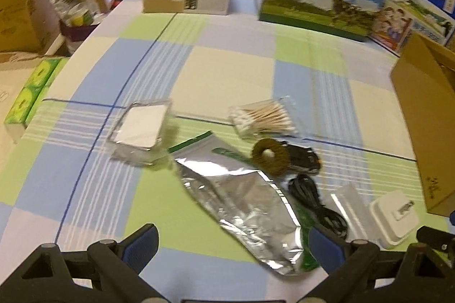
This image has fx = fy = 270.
the foil pouch at pixel x=241, y=197 depth from viewpoint	0.260 m.
required jaw opening for the foil pouch at pixel x=241, y=197	0.068 m.
sensor-to-cardboard box at pixel x=431, y=78 distance	0.348 m.
